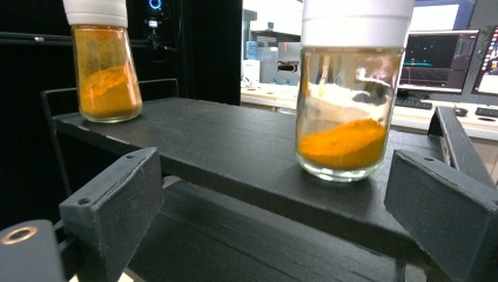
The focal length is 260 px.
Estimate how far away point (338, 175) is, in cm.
14.1
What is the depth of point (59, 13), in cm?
91.2
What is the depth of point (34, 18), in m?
0.856
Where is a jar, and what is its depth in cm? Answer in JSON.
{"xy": [355, 32], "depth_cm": 12.2}
